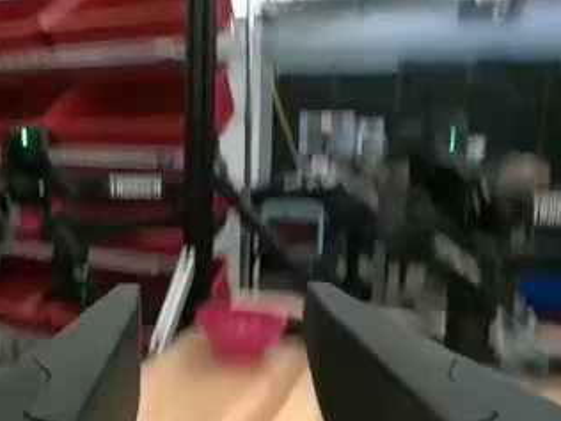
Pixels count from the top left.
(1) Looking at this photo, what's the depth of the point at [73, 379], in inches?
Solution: 2.5 inches
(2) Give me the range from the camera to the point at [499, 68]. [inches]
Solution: 167.4 inches
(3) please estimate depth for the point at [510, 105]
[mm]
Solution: 4230 millimetres
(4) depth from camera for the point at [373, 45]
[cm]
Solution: 454.7 centimetres
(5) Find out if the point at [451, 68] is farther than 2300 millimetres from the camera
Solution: Yes
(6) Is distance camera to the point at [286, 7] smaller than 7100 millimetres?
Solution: Yes
